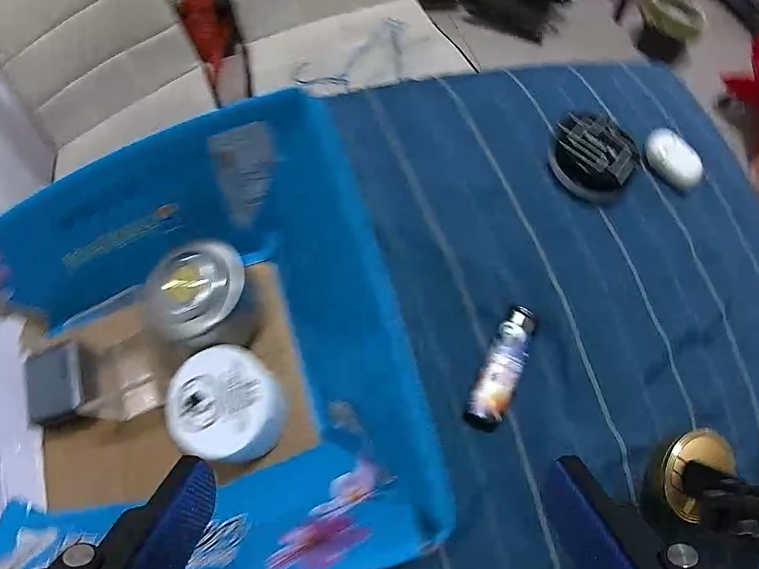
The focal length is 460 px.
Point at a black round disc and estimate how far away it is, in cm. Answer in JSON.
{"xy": [593, 155], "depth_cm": 30.8}
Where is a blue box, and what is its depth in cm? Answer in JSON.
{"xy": [374, 301], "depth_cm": 19.4}
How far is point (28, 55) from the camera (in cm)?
60.6
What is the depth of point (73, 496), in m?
0.28
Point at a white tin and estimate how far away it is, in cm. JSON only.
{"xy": [225, 402], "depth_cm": 25.5}
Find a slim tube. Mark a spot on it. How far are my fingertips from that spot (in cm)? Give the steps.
Where the fingertips would meet: at (375, 450), depth: about 13.1 cm
Slim tube: at (501, 367), depth: about 28.5 cm
Ahead = object depth - fingertip depth = 28.5 - 13.1 = 15.4 cm
Right of the fingertips: about 8.0 cm
Down from the fingertips: about -1.1 cm
Straight-line distance = sqrt(ahead^2 + right^2 + down^2) = sqrt(15.4^2 + 8.0^2 + (-1.1)^2) = 17.4 cm
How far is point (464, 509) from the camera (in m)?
0.27
